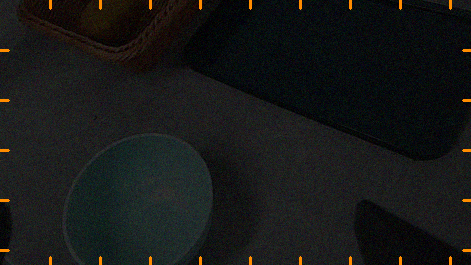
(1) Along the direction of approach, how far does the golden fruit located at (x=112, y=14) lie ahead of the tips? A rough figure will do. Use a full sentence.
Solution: The along-axis distance from the fingertips to the golden fruit located at (x=112, y=14) works out to 40 centimetres.
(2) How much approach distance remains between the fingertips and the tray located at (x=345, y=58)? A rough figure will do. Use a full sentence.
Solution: The forward distance from the fingertips along the tool axis to the tray located at (x=345, y=58) is 32 centimetres.
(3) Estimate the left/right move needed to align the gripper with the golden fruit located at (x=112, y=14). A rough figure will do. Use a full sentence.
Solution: With respect to the gripper tips, the lateral displacement of the golden fruit located at (x=112, y=14) is 7 centimetres left.
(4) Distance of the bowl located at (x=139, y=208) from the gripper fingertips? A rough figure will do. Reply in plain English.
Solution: Straight-line range from the fingertips to the bowl located at (x=139, y=208): 29 centimetres.
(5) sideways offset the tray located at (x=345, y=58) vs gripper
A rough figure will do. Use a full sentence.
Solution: The left-right offset of the tray located at (x=345, y=58) with respect to the end effector is 15 centimetres right.
